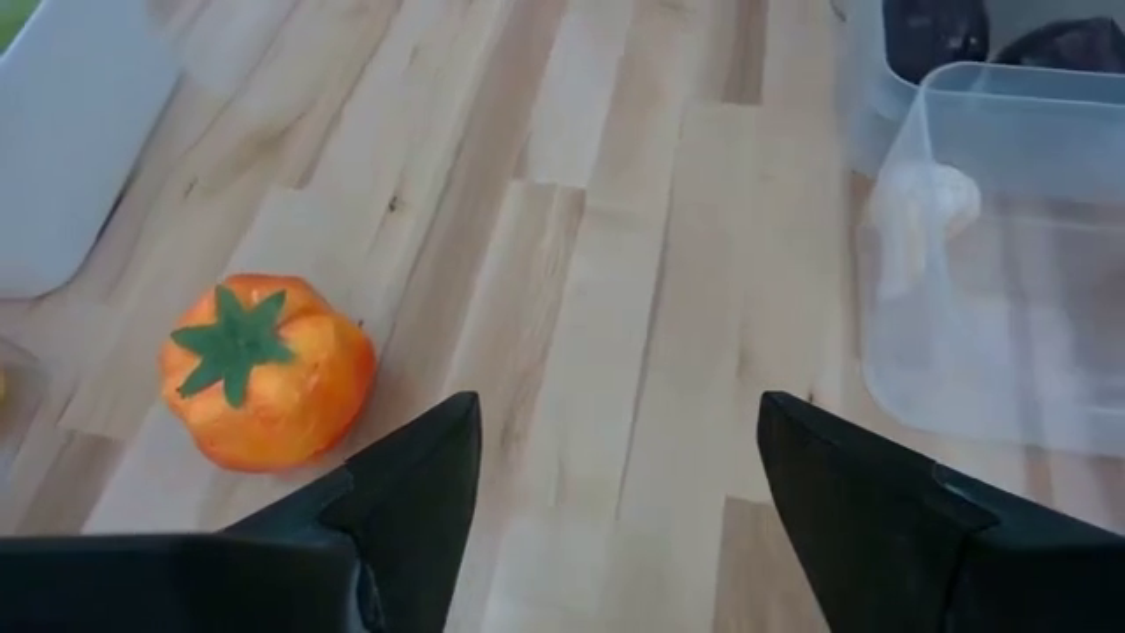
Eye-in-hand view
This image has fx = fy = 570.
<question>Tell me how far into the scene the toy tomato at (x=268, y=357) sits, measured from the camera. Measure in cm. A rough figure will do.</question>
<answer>21</answer>
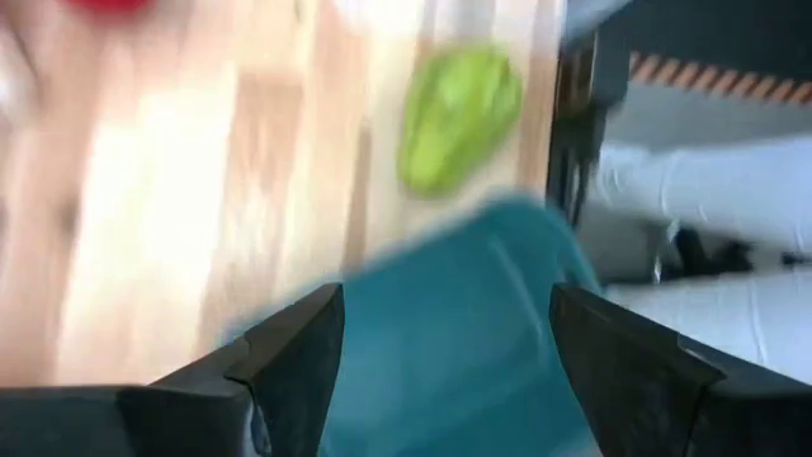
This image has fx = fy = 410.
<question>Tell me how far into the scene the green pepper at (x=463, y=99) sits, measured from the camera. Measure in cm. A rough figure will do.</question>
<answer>25</answer>
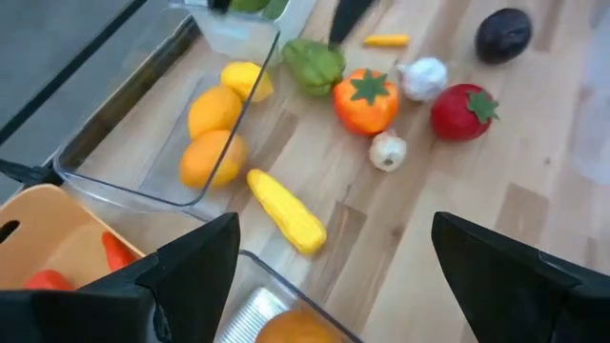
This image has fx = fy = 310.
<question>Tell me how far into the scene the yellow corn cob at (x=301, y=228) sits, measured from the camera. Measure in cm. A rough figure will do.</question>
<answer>32</answer>
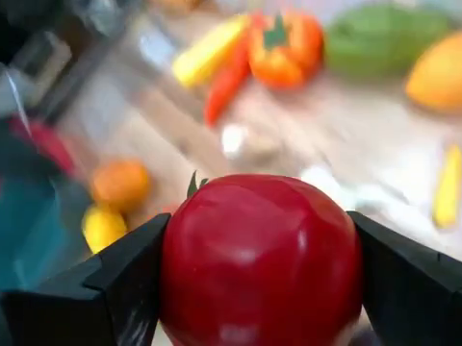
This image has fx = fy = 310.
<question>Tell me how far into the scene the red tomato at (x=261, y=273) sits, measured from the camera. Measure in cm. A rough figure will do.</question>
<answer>7</answer>
